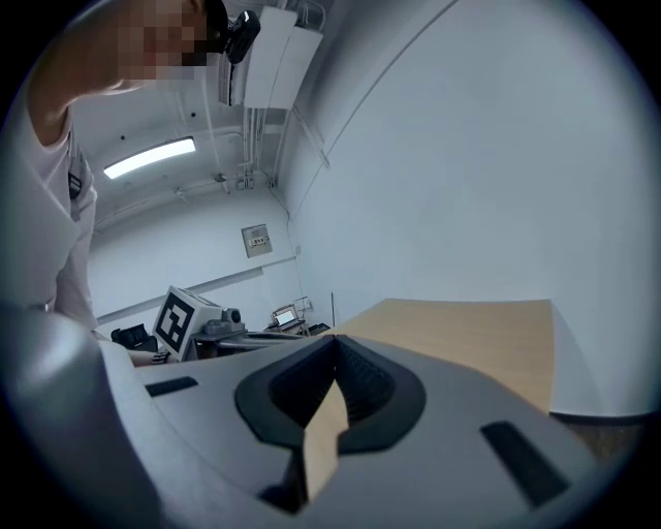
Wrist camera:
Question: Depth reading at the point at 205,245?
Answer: About 2.21 meters.

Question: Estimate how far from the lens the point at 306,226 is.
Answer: About 2.14 meters.

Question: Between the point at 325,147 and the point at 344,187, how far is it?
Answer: About 0.49 meters.

